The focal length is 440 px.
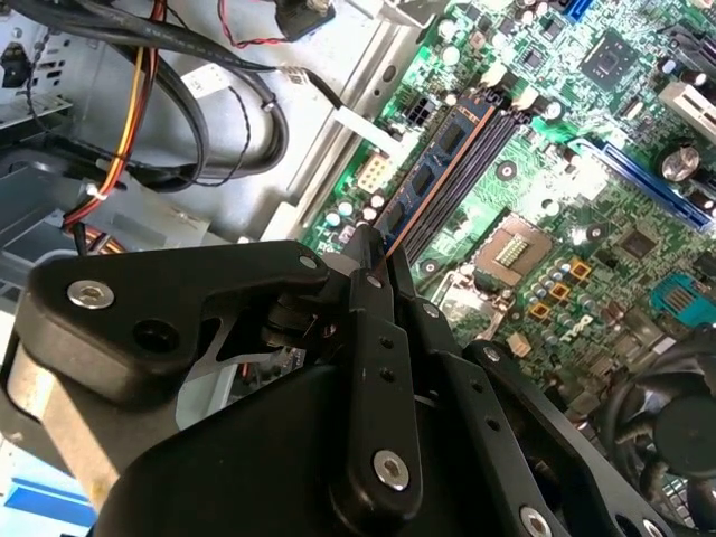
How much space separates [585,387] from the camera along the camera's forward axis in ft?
1.08

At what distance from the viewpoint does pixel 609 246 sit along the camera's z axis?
0.28m

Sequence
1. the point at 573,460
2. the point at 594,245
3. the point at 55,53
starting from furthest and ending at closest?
the point at 594,245, the point at 55,53, the point at 573,460

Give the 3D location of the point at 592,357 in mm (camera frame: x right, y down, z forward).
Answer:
(177, 67, 330)

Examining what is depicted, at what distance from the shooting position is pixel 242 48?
0.763 ft

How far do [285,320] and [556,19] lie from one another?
8.30 inches

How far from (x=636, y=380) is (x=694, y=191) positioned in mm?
120

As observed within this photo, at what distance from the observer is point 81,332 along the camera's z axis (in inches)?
2.40

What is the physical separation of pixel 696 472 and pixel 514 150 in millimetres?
191

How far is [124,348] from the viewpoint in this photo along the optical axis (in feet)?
0.20

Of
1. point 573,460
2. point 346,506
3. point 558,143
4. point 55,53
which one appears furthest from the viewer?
point 558,143

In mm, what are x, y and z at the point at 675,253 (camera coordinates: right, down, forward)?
(208, -9, 286)

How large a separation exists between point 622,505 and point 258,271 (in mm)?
83

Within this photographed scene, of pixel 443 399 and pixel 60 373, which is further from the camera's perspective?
pixel 443 399

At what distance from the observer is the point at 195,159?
25.9 centimetres

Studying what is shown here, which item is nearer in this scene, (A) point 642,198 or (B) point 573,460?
(B) point 573,460

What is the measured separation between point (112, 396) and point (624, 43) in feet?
0.88

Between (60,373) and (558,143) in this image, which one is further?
(558,143)

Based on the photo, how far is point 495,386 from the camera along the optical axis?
107mm

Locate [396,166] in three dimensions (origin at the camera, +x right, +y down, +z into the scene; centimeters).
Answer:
(2.2, -5.6, 24.4)

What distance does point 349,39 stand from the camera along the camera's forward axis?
0.767 ft

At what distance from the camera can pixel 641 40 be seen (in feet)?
0.73

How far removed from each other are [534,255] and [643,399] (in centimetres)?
10.7
